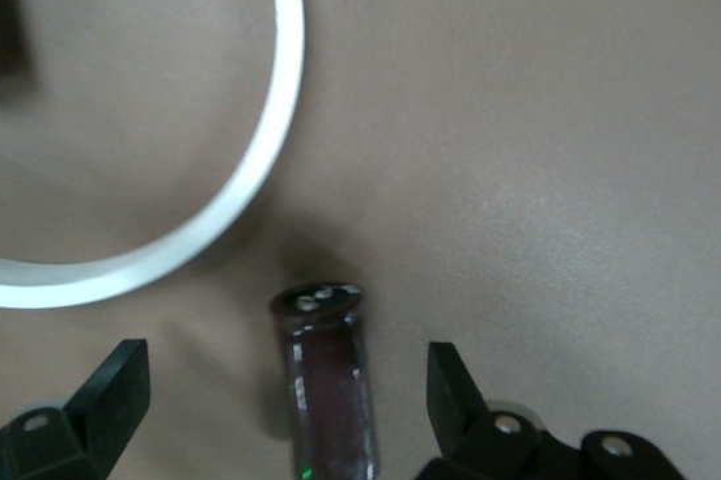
Is the electrolytic capacitor within a radius of 3.3cm around the gripper fingertips? Return a boolean. true
